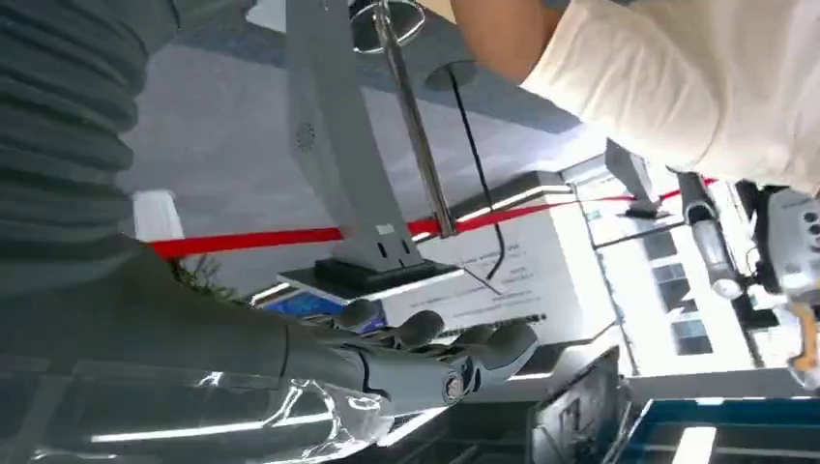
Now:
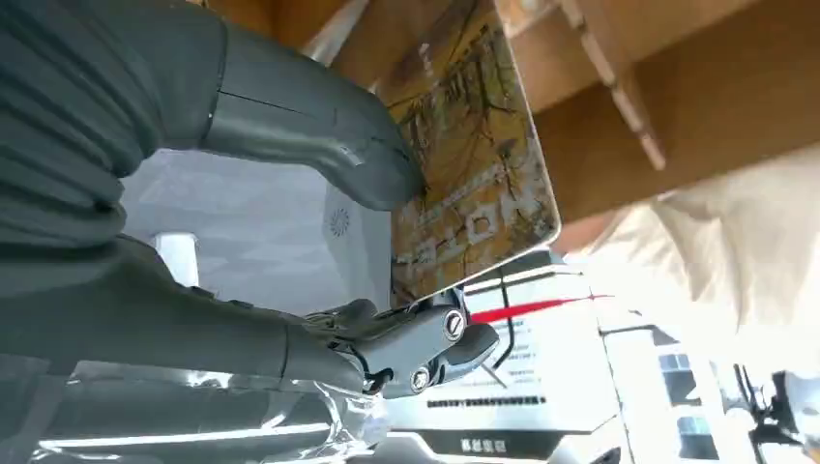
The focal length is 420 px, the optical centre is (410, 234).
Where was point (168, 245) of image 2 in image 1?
[146, 205]
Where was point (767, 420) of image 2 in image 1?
[752, 288]
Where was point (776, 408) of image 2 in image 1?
[760, 273]
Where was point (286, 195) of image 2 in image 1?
[257, 135]
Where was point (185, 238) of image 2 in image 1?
[162, 195]
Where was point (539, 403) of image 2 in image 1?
[540, 320]
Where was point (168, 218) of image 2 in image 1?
[140, 174]
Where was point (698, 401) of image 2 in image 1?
[692, 302]
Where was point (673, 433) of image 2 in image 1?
[669, 334]
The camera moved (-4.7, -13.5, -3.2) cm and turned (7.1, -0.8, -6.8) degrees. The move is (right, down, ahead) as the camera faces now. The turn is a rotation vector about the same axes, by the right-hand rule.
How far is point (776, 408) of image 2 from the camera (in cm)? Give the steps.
Same point in image 1: (760, 273)
Lens distortion: small
With the camera's turn undone = (760, 273) rotated by (-7.1, 0.8, 6.8) degrees = (769, 371)
Parallax in y = 371 - 408 = -37 px
Pixels from centre = 371 - 234 = 137 px
Depth = (focal length · move down - pixels from centre · move ahead) / parallax = (420 · (-13.5) - 137 · (-3.2)) / (-37) = (-5670 - (-438.4)) / (-37) = -5231.6 / (-37) = 141.4 cm
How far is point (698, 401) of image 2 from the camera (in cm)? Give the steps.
Same point in image 1: (692, 302)
Lens distortion: small
With the camera's turn undone = (692, 302) rotated by (-7.1, 0.8, 6.8) degrees = (697, 393)
Parallax in y = 393 - 401 = -8 px, too small to triangulate
Depth by eye ≈ 473.2 cm
